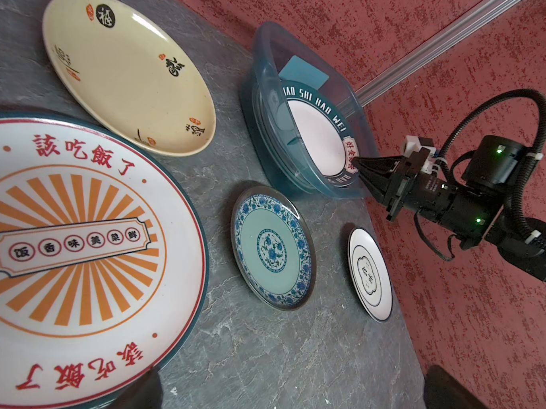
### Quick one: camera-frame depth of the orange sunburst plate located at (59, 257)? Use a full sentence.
Measured from the camera, the orange sunburst plate located at (59, 257) is 17.5 cm away.

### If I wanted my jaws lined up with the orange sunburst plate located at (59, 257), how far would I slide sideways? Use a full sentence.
Lining my fingers up with the orange sunburst plate located at (59, 257) takes a sideways move of 15.1 cm to the left.

